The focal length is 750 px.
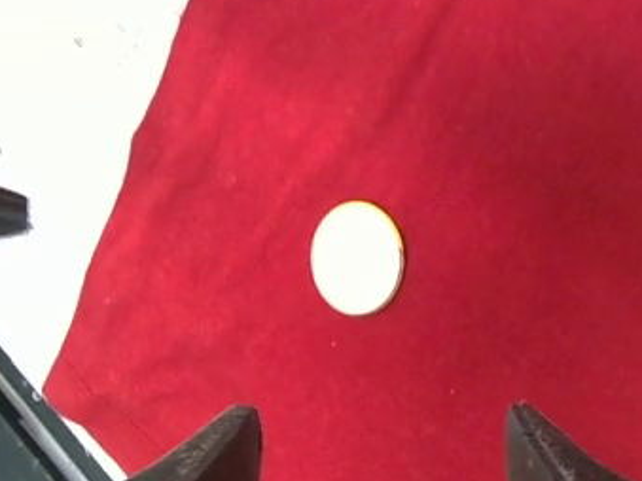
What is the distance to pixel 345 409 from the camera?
0.292 m

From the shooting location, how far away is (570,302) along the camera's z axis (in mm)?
234

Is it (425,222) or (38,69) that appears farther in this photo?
(38,69)

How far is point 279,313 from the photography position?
12.36 inches

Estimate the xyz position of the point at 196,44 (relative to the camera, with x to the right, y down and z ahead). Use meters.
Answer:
(-0.053, -0.085, 0.345)

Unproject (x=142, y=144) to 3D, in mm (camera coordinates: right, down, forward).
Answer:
(-82, -44, 366)

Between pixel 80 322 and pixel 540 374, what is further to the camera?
pixel 80 322

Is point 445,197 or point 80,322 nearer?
point 445,197

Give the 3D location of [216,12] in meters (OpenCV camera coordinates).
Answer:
(-0.043, -0.097, 0.337)

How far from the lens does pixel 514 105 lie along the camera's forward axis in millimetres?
248

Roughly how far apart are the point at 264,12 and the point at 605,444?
21.6 centimetres

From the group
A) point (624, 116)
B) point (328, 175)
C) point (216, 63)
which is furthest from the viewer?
point (216, 63)

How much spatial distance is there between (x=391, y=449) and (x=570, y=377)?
3.11 inches

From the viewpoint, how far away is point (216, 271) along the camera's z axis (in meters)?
0.337

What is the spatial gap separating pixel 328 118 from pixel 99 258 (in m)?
0.156

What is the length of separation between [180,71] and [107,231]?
9.0 centimetres

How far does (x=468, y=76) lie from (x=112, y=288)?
212 millimetres

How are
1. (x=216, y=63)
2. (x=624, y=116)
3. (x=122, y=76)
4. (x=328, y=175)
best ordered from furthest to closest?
(x=122, y=76), (x=216, y=63), (x=328, y=175), (x=624, y=116)

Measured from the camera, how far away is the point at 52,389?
414 millimetres

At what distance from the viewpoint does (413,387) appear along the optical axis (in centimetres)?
27.2

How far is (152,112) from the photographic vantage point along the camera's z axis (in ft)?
1.189

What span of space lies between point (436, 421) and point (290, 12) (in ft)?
0.562

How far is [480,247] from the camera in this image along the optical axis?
0.255 meters
